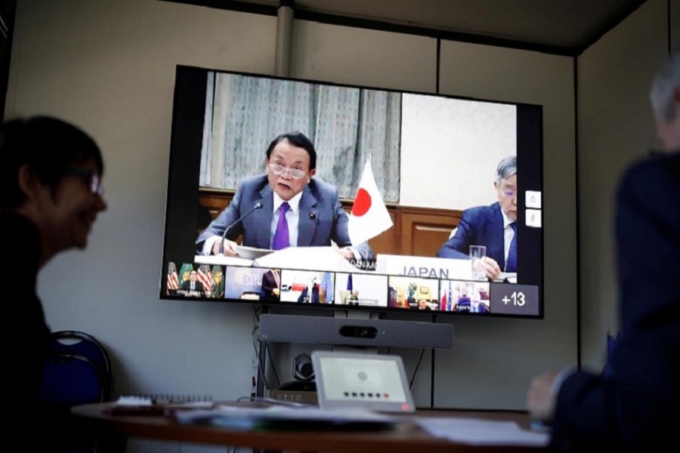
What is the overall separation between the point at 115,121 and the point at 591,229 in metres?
2.58

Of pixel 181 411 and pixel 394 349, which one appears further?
pixel 394 349

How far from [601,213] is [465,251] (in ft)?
2.87

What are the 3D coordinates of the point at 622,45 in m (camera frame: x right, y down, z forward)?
(1.49, -0.96, 3.86)

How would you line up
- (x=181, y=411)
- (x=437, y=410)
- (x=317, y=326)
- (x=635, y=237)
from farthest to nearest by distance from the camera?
(x=317, y=326), (x=437, y=410), (x=181, y=411), (x=635, y=237)

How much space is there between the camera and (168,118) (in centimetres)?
373

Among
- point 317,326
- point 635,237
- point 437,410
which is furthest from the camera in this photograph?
point 317,326

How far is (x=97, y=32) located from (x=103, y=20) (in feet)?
0.26

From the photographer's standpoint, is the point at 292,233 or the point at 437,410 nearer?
the point at 437,410

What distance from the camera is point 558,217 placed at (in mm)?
4070

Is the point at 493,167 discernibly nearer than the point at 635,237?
No

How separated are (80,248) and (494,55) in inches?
131

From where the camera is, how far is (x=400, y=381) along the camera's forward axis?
5.29 ft

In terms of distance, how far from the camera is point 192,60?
3.80 metres

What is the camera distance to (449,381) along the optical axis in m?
3.75

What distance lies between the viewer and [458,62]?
410 cm

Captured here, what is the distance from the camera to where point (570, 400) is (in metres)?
0.84

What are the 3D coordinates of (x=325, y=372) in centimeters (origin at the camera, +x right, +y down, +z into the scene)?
(-3, 31, 153)

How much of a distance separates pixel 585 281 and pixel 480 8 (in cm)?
158

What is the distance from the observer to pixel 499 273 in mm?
3564

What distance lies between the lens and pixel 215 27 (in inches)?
152

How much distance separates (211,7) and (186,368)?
1884 mm

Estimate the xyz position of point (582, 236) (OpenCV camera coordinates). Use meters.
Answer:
(1.35, 0.06, 4.05)
